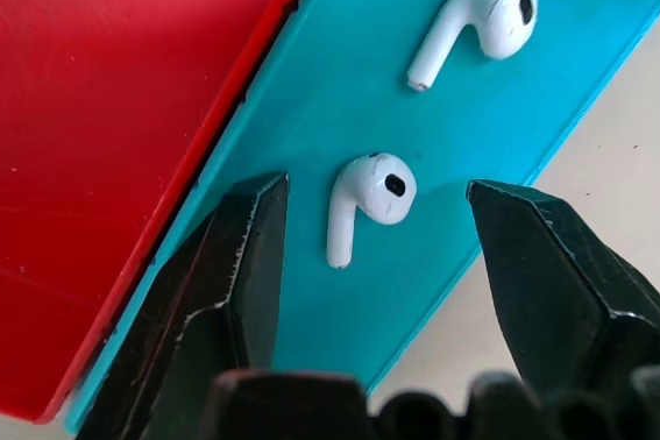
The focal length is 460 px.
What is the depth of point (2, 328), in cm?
9.1
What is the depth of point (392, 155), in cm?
10.2
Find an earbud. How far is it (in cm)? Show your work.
Position in the image: (369, 197)
Edges: (327, 231), (406, 165)
Apparent span = sqrt((406 - 327)**2 + (231 - 165)**2) = 103 px
True span ~ 2.4 cm
Depth = focal length * true span / apparent span = 460 * 2.4 / 103 = 10.7 cm
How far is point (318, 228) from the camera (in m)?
0.11
